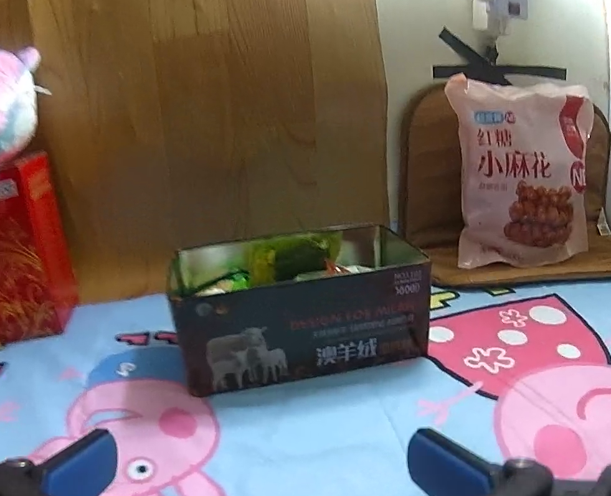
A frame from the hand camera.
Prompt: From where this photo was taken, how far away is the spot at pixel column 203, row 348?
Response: About 33.5 centimetres.

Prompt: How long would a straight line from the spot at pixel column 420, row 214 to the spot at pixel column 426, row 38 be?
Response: About 24.2 centimetres.

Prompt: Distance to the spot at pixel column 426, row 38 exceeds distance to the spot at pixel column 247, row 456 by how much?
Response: About 27.6 centimetres.

